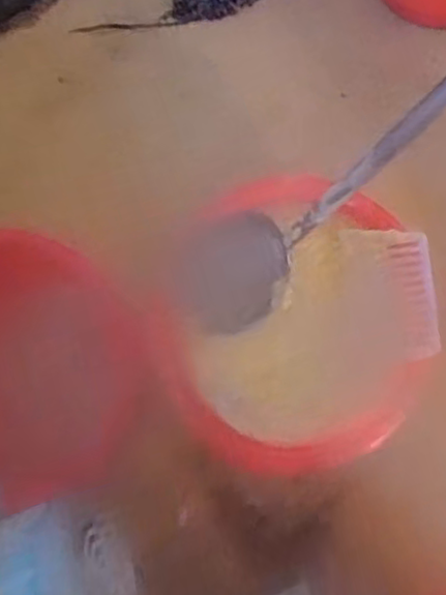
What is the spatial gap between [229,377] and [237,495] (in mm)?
272

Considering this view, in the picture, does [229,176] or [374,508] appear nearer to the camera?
[374,508]

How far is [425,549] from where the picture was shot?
1.055 m

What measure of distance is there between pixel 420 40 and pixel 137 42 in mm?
476

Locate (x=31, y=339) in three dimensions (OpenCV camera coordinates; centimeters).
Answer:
(-24.3, 5.0, 96.5)

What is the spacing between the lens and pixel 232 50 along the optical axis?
1.165 metres

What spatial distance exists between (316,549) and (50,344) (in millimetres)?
475

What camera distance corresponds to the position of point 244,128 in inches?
46.76

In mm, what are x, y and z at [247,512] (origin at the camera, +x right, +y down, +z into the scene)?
(40, 305, 1089)

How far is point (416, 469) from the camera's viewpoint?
1.102 meters

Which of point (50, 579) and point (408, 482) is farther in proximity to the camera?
point (408, 482)

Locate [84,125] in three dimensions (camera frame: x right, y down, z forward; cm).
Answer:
(-23.5, -29.3, 121.2)

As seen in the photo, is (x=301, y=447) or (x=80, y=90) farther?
(x=80, y=90)

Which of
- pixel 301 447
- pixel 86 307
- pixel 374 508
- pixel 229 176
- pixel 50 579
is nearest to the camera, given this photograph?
pixel 50 579

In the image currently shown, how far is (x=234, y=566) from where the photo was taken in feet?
3.475

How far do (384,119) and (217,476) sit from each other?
61.0 cm

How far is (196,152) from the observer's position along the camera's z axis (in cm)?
120.3

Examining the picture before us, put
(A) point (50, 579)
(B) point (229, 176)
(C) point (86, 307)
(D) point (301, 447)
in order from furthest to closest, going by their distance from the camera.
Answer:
(B) point (229, 176) → (C) point (86, 307) → (D) point (301, 447) → (A) point (50, 579)

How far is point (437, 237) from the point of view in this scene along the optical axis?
1.057 m

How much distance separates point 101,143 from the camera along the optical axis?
3.982 ft

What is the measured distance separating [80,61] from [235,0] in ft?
0.930

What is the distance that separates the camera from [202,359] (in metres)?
0.919

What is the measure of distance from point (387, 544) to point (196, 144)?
0.689m
